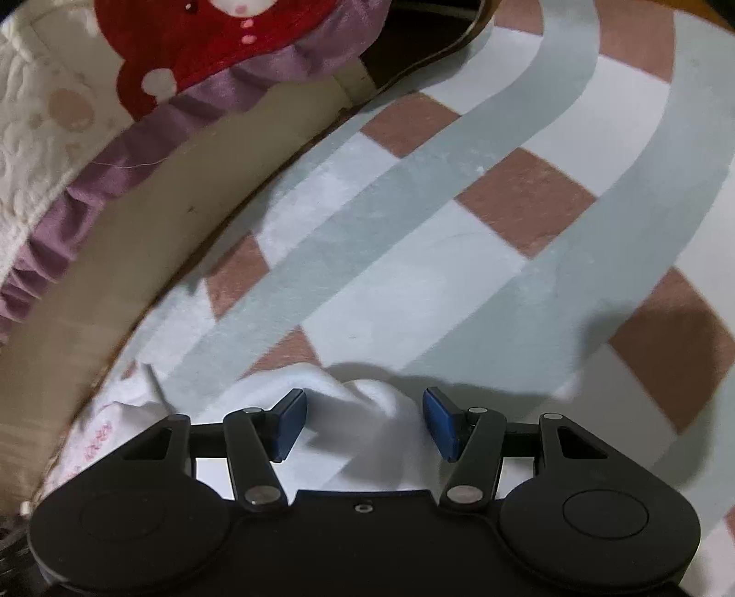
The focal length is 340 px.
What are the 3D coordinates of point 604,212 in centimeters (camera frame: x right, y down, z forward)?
(14.3, -6.3, 15.8)

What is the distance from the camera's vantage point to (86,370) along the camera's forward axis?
352 millimetres

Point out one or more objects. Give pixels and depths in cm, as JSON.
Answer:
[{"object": "purple-frilled cushion", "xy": [221, 51], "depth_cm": 18.3}, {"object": "white garment", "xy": [363, 404], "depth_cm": 15.0}]

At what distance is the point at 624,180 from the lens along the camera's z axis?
0.16 meters

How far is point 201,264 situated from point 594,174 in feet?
1.15

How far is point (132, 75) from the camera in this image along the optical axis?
0.17 metres

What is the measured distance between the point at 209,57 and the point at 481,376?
0.953ft

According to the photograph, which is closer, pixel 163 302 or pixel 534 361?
pixel 534 361

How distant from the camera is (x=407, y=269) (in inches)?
8.20

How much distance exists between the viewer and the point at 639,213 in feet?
0.48

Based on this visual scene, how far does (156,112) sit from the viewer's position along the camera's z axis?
0.20m

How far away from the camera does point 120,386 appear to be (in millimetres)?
328

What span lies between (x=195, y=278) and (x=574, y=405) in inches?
13.21

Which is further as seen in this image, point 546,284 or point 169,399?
point 169,399

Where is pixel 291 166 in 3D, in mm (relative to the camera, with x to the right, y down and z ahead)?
(-72, -151, 310)

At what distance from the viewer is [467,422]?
0.324 feet

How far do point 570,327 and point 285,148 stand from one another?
0.29 m

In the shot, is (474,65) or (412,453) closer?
(412,453)
